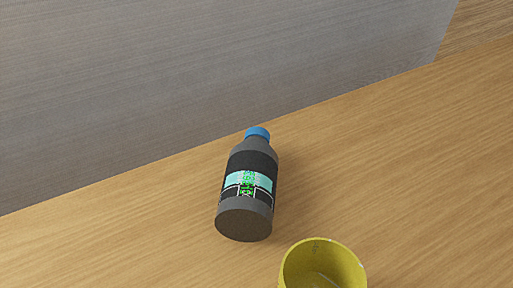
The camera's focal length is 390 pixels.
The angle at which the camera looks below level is 45°.
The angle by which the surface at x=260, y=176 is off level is 24°.
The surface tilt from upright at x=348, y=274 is 2°.
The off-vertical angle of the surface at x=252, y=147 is 87°.
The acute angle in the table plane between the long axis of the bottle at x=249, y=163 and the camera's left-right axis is 84°.
